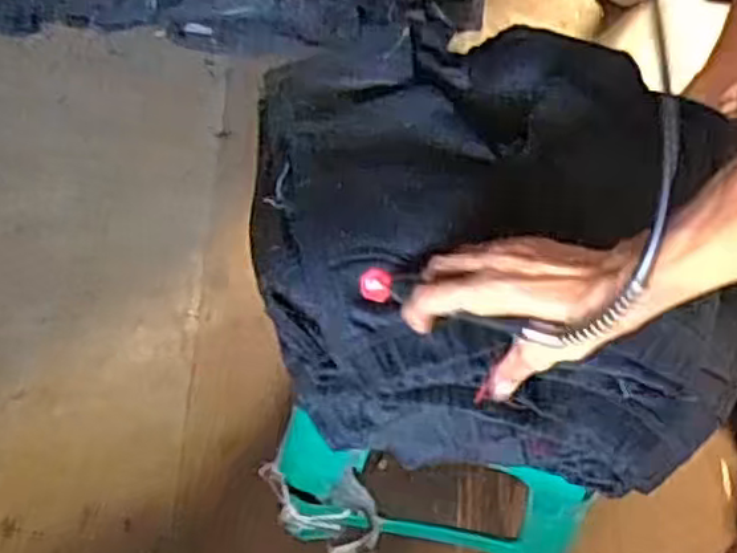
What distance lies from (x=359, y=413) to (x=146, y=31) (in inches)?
40.41

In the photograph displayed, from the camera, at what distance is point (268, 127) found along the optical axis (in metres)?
0.84

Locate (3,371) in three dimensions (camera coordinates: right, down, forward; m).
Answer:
(-0.525, 0.137, 1.285)

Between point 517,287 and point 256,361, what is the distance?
765mm

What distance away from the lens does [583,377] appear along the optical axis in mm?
645

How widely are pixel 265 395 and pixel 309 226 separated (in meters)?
0.59

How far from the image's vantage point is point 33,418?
49.34 inches

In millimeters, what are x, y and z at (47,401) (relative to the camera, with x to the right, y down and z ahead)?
(-455, 176, 1264)

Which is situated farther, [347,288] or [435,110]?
[435,110]

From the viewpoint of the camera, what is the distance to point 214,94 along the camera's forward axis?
1.48 m

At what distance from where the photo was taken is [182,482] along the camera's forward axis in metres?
1.21

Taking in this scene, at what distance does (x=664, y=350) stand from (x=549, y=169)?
17.6 cm

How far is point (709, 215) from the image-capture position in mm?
460

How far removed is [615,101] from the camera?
80.2 centimetres

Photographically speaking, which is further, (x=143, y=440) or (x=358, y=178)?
(x=143, y=440)

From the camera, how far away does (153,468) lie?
121.7cm

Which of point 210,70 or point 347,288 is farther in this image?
point 210,70

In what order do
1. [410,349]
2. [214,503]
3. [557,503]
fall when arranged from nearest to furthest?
[410,349] < [557,503] < [214,503]

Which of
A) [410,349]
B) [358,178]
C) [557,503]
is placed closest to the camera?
[410,349]

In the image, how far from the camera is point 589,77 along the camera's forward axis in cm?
82.7

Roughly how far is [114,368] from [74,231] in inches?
9.43

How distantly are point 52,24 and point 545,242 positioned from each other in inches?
48.27

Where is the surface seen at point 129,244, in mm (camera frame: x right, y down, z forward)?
(-371, -49, 1380)
